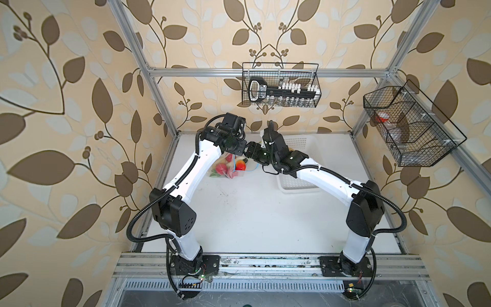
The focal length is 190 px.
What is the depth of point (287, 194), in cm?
93.5
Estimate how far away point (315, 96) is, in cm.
84.9
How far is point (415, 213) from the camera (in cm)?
80.3
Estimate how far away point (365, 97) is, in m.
0.863
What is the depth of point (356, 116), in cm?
115.9
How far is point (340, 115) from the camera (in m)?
1.156
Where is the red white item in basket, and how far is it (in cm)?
(382, 117), 81.9 cm
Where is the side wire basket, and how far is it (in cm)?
(401, 118), 82.0 cm
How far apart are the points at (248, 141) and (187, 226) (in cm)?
38.1
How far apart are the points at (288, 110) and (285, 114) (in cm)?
3.4
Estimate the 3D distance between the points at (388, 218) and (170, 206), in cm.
100.6
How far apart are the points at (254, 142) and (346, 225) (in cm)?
40.7
